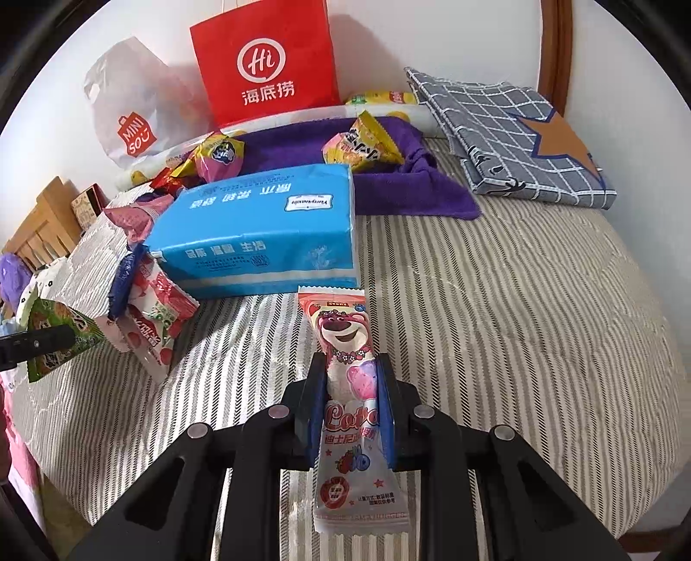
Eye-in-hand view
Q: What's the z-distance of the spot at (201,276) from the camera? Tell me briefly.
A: Roughly 16.2 cm from the viewpoint.
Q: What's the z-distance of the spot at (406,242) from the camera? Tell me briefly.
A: Roughly 20.5 cm from the viewpoint.
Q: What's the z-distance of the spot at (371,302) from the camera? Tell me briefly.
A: Roughly 17.3 cm from the viewpoint.
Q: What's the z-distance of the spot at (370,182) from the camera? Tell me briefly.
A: Roughly 20.4 cm from the viewpoint.
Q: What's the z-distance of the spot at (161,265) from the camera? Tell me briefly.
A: Roughly 15.0 cm from the viewpoint.
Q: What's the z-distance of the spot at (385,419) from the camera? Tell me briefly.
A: Roughly 7.9 cm from the viewpoint.
